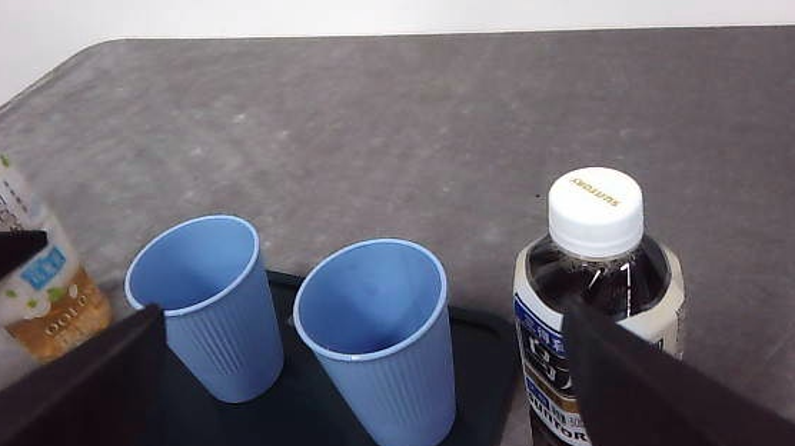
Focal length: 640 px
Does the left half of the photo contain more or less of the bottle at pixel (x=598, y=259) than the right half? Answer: Less.
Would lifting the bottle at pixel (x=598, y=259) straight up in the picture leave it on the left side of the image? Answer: No.
